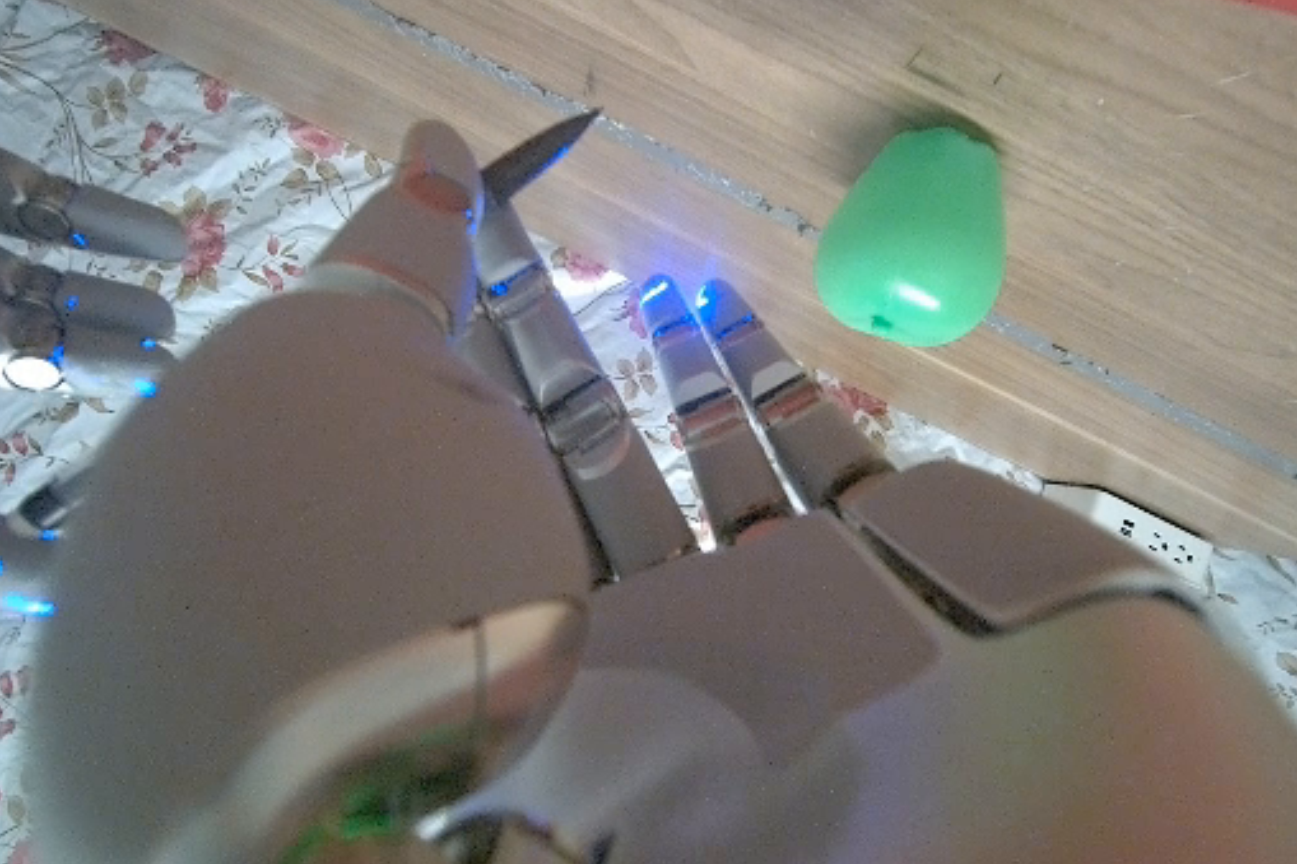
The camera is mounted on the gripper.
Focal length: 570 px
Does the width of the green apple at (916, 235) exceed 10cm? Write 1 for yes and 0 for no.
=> 0
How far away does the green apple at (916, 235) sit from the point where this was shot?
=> 20.3cm.
